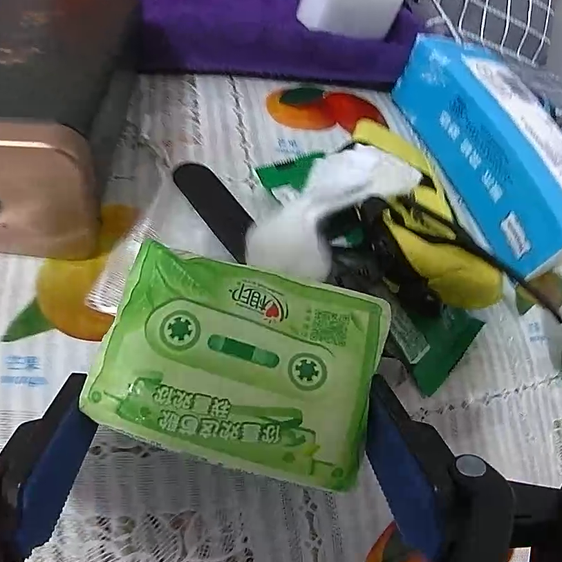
width of the green tissue pack in scene: 7 centimeters.
spatial distance the blue tissue box at column 534, row 197 to the purple towel at column 219, row 3: 27 centimeters.
